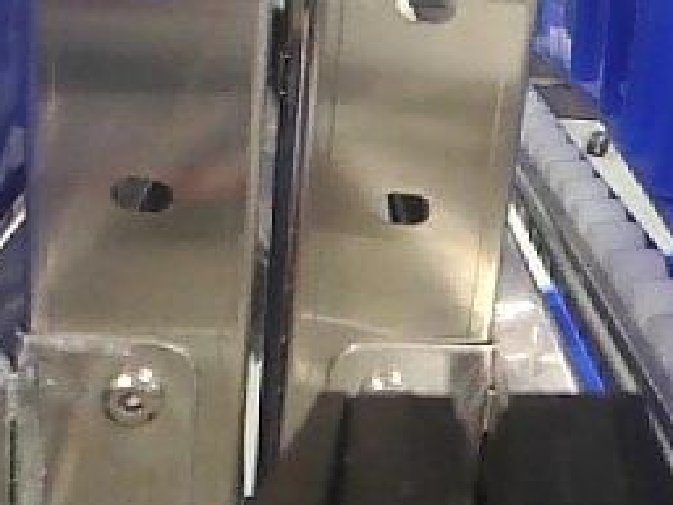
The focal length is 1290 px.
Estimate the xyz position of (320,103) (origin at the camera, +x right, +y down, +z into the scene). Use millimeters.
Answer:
(-3, -33, 282)

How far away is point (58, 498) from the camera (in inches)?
12.53

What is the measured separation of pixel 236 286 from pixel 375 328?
37 millimetres

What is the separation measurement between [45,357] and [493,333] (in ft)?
0.340

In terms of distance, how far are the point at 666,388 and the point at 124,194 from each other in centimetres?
22.0

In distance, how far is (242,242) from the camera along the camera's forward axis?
0.288m

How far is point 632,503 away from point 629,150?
0.528 meters

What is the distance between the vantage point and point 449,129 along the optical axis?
28.5 centimetres

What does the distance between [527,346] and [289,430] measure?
2.80 inches

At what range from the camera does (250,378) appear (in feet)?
1.010

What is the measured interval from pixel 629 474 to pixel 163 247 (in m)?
0.203

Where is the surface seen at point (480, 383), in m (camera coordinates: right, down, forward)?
(0.036, 0.032, 0.321)

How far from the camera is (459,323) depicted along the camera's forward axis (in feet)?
1.016

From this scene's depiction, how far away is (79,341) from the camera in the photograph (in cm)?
30.0

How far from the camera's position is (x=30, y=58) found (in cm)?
27.4

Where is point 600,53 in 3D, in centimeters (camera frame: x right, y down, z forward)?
(14.6, -11.0, 69.8)

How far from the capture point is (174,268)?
0.291 metres

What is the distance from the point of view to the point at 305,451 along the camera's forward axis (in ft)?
0.335
